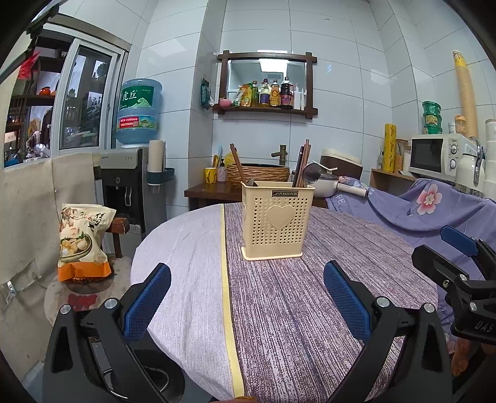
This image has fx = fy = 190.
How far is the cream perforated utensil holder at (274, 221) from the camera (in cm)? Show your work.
True size: about 13.4 cm
Opposite edges: (243, 220), (308, 220)
Size in the image = 308 - 243 = 65 px
Distance = focal length * true size / size in the image = 190 * 13.4 / 65 = 39.2 cm
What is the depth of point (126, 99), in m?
0.754
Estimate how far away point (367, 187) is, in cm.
89.0
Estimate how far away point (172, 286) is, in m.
0.284
